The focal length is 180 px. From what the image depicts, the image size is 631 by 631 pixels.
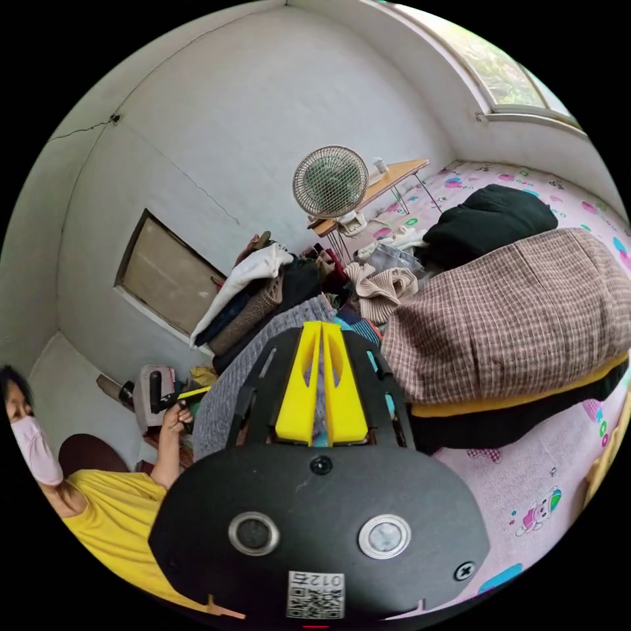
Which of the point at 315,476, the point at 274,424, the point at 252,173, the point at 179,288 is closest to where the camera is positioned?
the point at 315,476

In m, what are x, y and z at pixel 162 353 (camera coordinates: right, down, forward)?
(-2.221, 0.466, 2.101)

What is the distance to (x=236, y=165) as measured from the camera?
1262 mm

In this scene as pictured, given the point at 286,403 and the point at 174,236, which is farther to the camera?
the point at 174,236

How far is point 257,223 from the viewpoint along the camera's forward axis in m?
1.722

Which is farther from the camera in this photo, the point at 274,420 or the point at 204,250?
the point at 204,250

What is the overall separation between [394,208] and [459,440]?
1989mm

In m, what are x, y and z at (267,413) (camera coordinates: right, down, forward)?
(-0.019, 0.035, 0.064)

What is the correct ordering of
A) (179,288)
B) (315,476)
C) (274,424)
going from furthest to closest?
(179,288)
(274,424)
(315,476)

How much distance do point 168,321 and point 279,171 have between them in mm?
2281

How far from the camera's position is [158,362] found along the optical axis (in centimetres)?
212.6

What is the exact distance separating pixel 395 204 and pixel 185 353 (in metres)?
3.222

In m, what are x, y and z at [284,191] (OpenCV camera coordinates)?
(-0.309, -1.286, 1.551)

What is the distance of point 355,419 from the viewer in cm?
6.3

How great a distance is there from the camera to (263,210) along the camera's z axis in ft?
5.383

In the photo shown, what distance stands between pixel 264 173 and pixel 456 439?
2082 millimetres

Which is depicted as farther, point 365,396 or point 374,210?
point 374,210

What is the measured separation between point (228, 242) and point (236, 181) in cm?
65.2

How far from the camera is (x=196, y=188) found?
4.239 feet

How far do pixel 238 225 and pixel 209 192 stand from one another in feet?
1.554

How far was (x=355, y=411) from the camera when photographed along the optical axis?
6.6cm

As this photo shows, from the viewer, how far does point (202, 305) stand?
6.872ft

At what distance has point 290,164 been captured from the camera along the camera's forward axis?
1.366m
